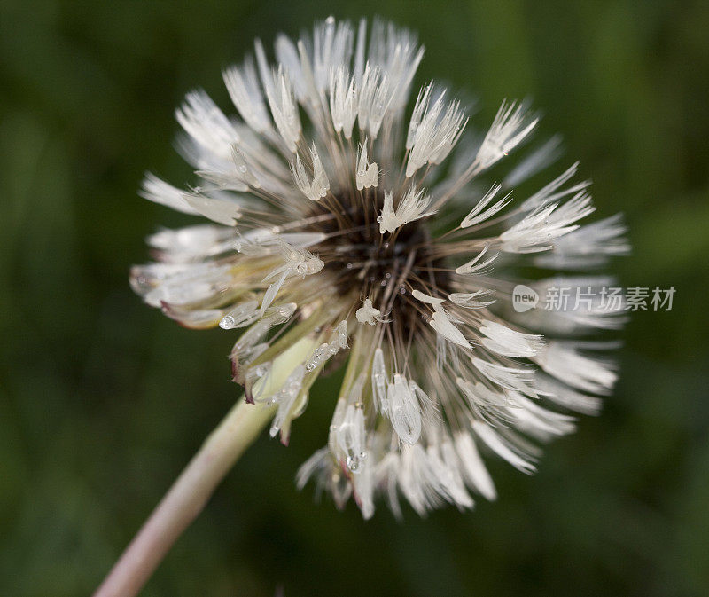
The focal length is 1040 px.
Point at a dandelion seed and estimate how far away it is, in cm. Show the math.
Pixel: (386, 255)
Endpoints: (227, 71), (535, 461)
Apparent span = sqrt((535 - 227)^2 + (461 - 71)^2) = 497 px
Physical span: about 3.7 cm
Distance from the camera = focal length * physical span / apparent span = 1040 * 3.7 / 497 = 7.7 cm
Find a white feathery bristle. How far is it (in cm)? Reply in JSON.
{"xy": [505, 133], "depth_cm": 7.5}
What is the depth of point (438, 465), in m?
0.078
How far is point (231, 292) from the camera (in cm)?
7.5
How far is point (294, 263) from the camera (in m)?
0.072
